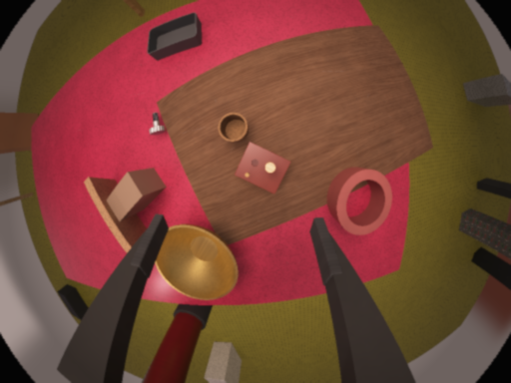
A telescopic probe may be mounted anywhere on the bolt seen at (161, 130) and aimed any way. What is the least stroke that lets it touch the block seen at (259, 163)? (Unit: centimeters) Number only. 14.8
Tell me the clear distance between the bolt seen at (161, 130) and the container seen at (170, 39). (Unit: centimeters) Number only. 12.4
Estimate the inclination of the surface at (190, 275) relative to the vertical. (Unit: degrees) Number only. 38
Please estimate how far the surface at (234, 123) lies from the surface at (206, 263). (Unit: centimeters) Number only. 26.5
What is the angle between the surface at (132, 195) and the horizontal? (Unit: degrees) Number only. 1
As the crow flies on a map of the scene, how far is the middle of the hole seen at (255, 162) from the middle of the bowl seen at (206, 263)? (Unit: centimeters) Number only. 19.0
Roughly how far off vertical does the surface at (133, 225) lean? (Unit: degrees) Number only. 18
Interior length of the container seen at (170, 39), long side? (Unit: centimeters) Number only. 10.0
